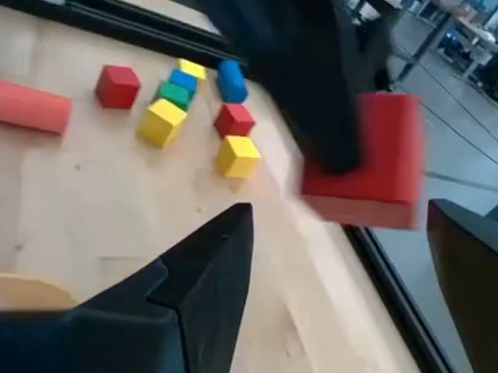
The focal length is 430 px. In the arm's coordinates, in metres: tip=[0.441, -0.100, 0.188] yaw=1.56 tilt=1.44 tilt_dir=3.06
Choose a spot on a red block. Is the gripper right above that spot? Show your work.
Red block: at (377, 160)
Spot straight below the gripper: (336, 215)
Error right in the image ≈ 0.003 m
Error up in the image ≈ 0.005 m
Image right, in the arm's axes = (cos(yaw), sin(yaw)) = (cos(1.56), sin(1.56)) = (0.011, 1.000)
Image up, in the arm's axes = (-sin(yaw), cos(yaw)) = (-1.000, 0.011)
Move = error right × image right + error up × image up = 0.003 × (0.011, 1.000) + 0.005 × (-1.000, 0.011) = (-0.005, 0.003) m
New position = tip + move = (0.441, -0.100) + (-0.005, 0.003) = (0.436, -0.097) m
Length of the move = √((-0.005)² + 0.003²) = 0.006 m
Lined up (within 0.02 m)? 0.006 < 0.02, so yes
